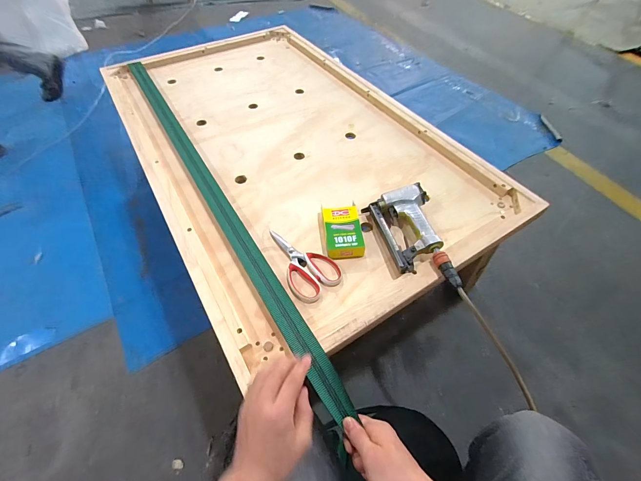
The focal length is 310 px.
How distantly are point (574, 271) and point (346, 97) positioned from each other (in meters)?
0.965

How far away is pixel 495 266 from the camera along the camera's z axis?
1035 millimetres

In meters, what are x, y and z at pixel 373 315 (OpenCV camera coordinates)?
(0.092, 0.129, 0.526)

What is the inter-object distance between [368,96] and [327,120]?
17.6 cm

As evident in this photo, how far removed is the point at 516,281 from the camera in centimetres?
103.3

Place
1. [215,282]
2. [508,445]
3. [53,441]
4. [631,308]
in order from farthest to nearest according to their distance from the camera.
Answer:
[631,308], [53,441], [215,282], [508,445]

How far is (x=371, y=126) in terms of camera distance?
34.57 inches

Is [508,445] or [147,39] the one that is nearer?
[508,445]

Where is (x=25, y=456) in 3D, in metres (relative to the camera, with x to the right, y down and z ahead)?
(-0.698, 0.512, 0.722)

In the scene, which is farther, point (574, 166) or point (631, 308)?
point (574, 166)

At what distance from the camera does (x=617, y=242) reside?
3.589ft

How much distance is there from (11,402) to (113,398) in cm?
25.8

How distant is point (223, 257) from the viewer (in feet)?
2.050

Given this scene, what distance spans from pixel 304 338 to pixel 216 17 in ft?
8.863

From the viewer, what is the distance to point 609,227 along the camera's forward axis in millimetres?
1112

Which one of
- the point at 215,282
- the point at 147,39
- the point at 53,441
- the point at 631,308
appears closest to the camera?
the point at 215,282

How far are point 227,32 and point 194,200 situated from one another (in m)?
1.992

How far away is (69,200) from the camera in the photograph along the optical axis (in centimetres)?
119.9

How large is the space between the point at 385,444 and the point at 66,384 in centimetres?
86.8

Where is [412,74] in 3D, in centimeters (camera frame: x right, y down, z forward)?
(54.1, -97.7, 179.5)

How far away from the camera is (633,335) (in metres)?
0.878

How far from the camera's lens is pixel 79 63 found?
5.983 ft

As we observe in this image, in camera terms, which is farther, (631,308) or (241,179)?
(631,308)
